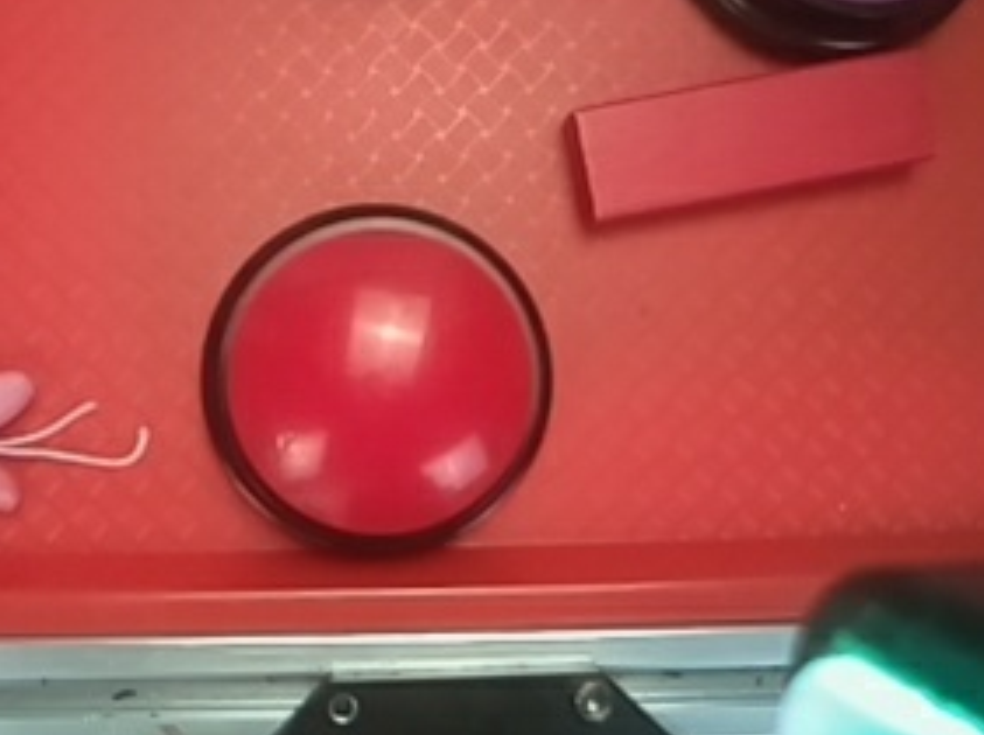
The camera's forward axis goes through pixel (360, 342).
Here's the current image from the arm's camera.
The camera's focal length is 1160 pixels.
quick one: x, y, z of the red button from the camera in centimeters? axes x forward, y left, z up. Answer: (26.3, -0.3, -0.5)
